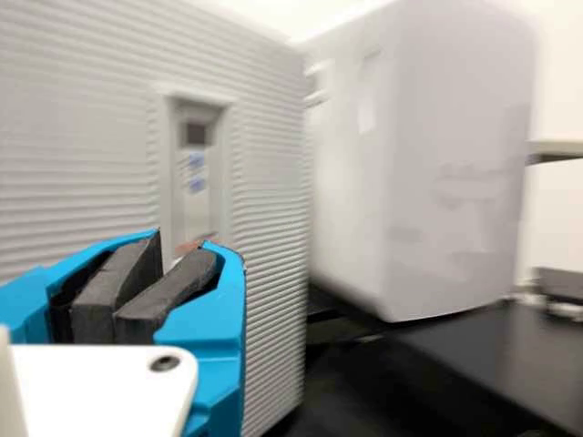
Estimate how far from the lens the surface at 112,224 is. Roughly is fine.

281 millimetres

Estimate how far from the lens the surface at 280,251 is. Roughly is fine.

438 millimetres

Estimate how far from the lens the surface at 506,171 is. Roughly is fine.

503 millimetres

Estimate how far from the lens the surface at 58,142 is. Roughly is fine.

249 millimetres

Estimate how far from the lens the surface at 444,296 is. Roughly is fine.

473 millimetres

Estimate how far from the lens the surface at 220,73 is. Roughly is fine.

342 millimetres

